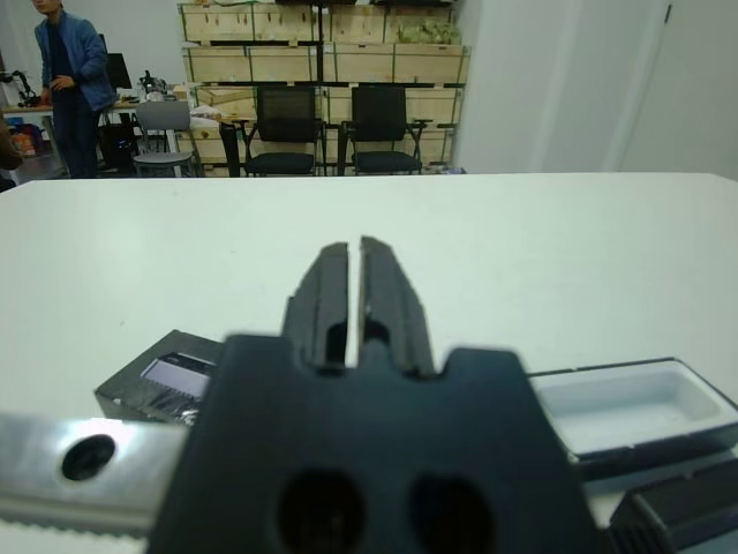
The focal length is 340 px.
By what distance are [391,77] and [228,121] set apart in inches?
49.00

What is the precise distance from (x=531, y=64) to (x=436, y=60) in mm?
629

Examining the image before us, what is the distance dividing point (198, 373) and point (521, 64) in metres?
2.859

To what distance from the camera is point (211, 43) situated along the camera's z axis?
252.1 centimetres

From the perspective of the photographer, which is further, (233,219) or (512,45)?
(512,45)

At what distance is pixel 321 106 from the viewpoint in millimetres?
2481

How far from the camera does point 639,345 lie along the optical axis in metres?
0.244

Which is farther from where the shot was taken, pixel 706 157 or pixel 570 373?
pixel 706 157

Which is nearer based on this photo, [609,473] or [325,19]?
[609,473]

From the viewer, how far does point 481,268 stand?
33.7cm

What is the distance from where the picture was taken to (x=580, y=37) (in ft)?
7.104

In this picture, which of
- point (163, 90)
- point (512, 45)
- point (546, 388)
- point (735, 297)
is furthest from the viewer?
point (163, 90)

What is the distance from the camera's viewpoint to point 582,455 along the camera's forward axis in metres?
0.142

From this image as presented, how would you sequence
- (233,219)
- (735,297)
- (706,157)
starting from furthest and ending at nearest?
1. (706,157)
2. (233,219)
3. (735,297)

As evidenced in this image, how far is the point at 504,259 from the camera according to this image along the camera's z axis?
1.167 ft

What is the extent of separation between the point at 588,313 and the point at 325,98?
259.6 centimetres

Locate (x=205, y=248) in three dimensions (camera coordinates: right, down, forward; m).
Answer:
(-0.159, -0.033, 0.371)

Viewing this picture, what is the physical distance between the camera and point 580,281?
1.042ft

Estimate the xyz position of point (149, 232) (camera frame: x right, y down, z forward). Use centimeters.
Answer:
(-24.1, -5.6, 40.5)

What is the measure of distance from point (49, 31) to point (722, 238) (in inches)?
118.50

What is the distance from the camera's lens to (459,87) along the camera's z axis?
2.467 metres

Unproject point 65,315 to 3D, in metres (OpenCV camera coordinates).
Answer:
(-0.227, 0.029, 0.267)

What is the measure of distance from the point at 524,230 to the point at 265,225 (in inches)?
12.61
